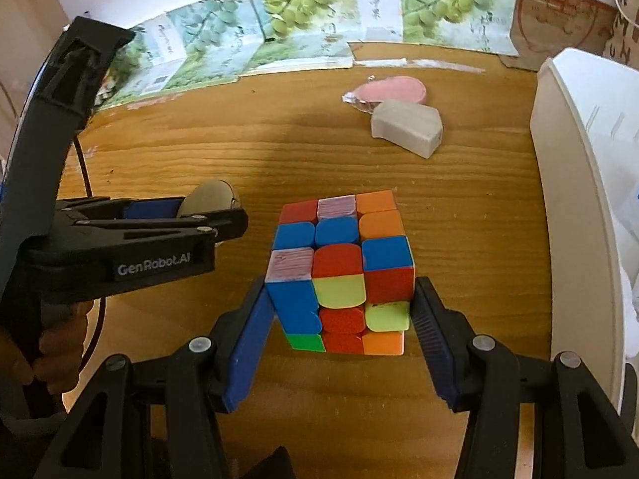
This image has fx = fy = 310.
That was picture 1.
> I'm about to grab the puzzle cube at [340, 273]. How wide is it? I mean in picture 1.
5.2 cm
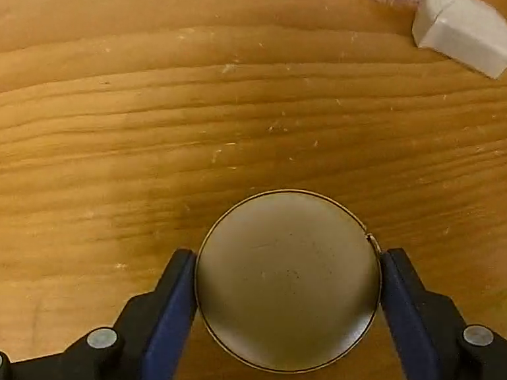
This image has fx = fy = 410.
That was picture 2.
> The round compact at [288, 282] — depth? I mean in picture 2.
10.4 cm
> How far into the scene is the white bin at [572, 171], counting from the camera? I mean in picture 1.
15.5 cm
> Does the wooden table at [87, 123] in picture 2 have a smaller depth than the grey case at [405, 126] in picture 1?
Yes
